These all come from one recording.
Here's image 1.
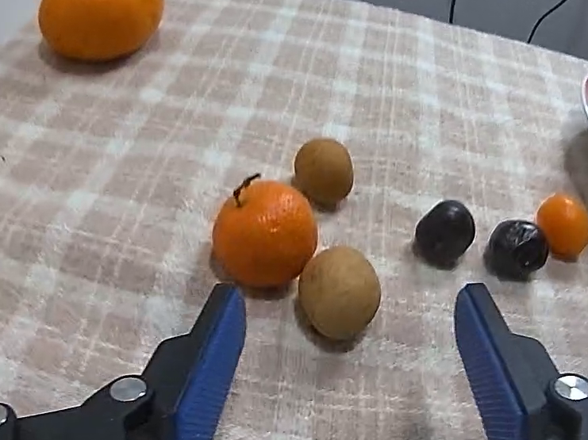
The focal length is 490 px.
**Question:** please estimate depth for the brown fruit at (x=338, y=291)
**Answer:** Approx. 14.6 cm.

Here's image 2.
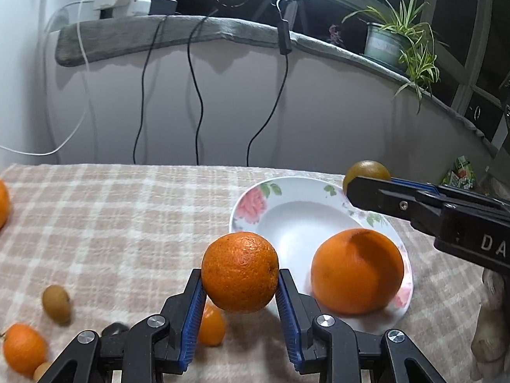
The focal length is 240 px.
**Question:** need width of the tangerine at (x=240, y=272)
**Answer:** Approx. 3.4 cm.

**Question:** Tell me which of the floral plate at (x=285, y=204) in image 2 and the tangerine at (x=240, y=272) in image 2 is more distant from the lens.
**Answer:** The floral plate.

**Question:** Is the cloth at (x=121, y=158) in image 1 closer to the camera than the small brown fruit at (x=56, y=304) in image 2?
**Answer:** Nope.

